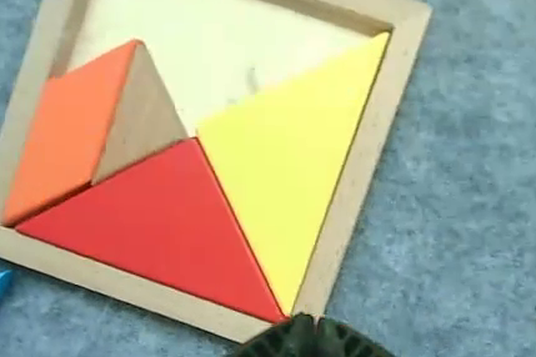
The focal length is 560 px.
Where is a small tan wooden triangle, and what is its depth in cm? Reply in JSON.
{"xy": [148, 125], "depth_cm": 17.9}
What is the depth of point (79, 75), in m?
0.180
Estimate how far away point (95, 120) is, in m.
0.180
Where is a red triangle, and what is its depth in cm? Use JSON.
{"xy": [158, 221], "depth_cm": 17.9}
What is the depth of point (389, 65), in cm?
17.4
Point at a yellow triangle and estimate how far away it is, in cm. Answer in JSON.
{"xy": [277, 146], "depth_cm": 17.6}
